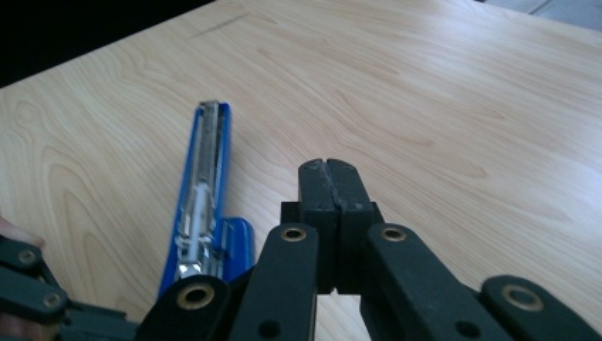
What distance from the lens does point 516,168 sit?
210 mm

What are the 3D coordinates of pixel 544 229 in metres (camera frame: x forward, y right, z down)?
(0.181, 0.144, 0.035)

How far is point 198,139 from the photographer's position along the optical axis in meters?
0.201

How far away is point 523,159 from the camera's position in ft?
0.704

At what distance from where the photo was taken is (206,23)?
0.397 meters

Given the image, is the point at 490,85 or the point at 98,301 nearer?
the point at 98,301

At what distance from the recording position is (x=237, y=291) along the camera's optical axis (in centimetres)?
6.2

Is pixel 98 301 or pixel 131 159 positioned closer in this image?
pixel 98 301

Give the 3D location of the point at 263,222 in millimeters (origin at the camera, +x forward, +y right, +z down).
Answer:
(201, -24, 34)

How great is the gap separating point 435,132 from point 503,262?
0.345 ft

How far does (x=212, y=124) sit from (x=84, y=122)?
0.162m

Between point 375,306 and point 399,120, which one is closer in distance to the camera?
point 375,306

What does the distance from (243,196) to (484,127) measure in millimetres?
191

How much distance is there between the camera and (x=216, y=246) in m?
0.162

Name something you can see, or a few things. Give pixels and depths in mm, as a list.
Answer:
- stapler (209, 161): 191 mm

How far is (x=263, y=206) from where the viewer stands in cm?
20.9

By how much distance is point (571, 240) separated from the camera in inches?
6.90

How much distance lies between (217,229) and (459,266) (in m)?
0.135
